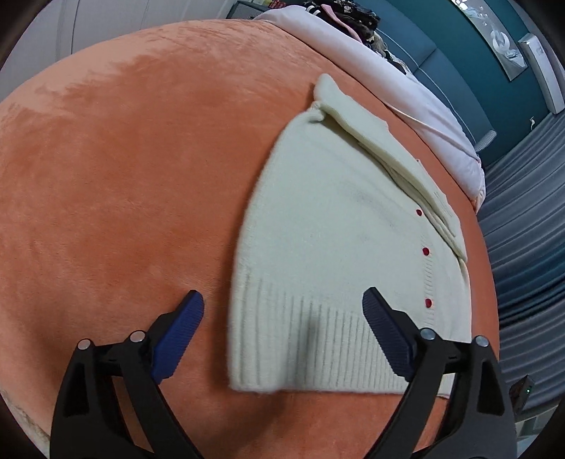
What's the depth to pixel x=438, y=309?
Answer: Approximately 22.7 cm.
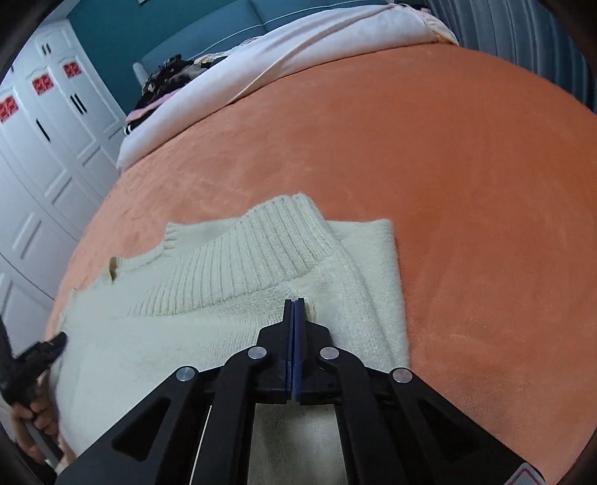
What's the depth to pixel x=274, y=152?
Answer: Approximately 27.0 cm.
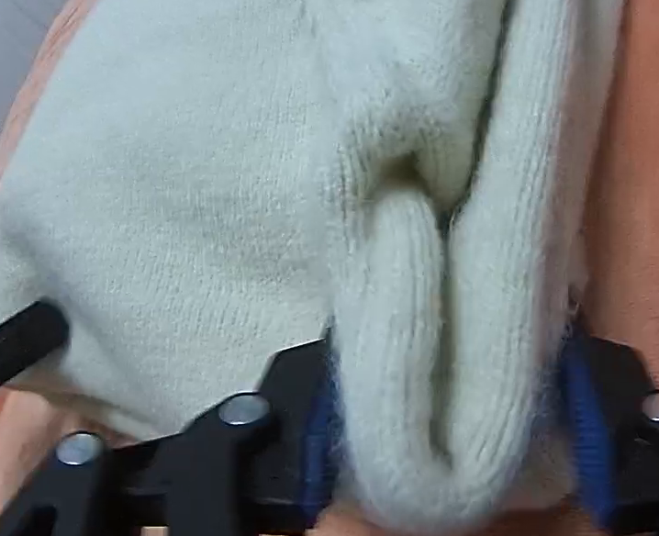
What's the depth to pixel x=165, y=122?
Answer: Approximately 15.7 cm.
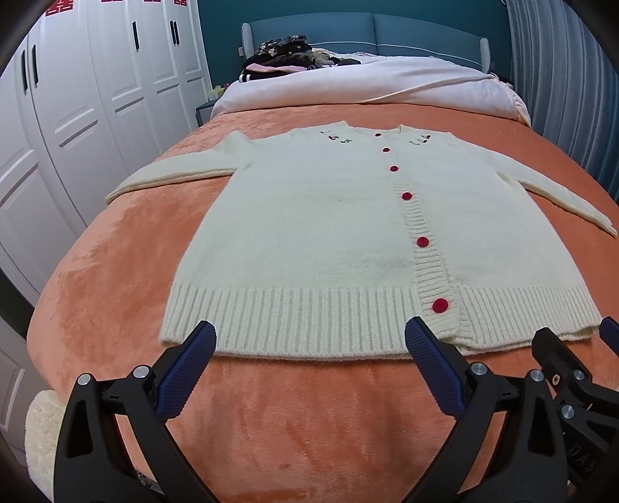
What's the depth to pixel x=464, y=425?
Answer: Approximately 4.1 cm.
